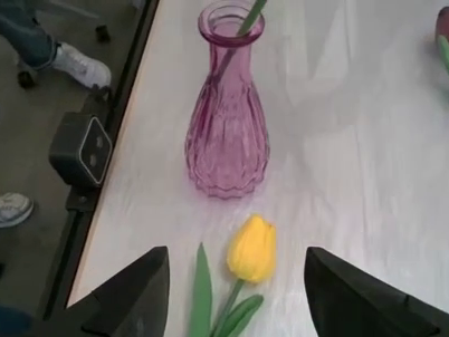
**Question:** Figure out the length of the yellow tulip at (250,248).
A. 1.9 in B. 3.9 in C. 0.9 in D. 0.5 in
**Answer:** A

